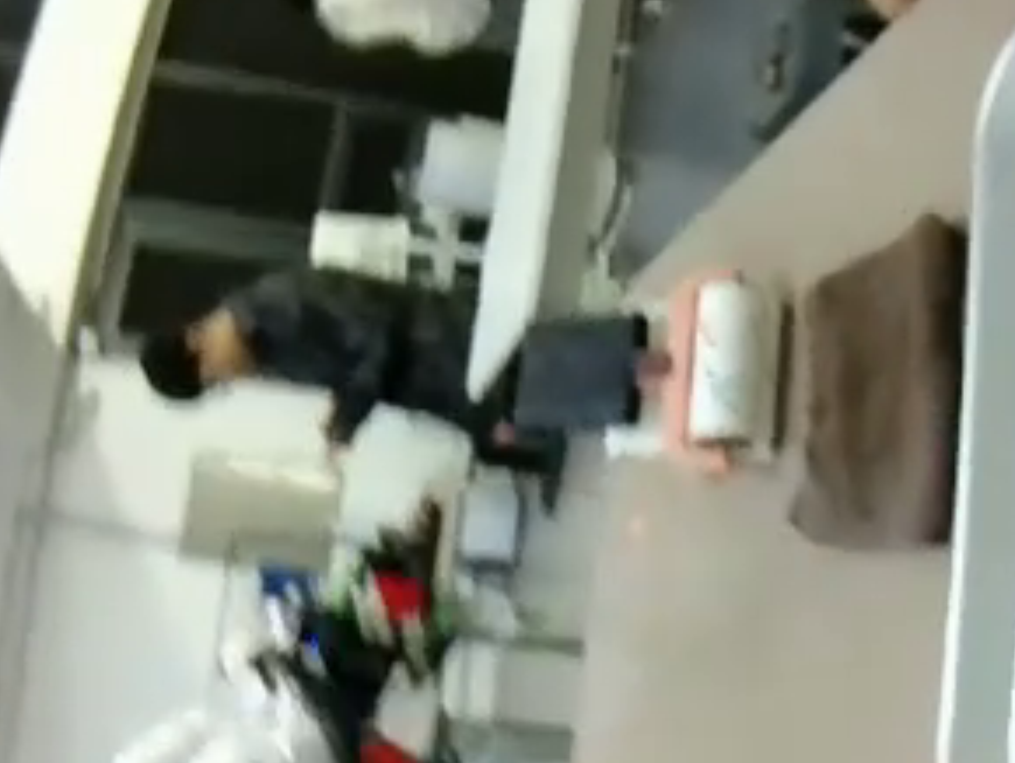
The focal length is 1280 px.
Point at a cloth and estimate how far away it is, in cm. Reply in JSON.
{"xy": [880, 316], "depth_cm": 66.0}
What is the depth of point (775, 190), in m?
0.88
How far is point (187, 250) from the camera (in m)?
6.04
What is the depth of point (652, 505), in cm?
106.3
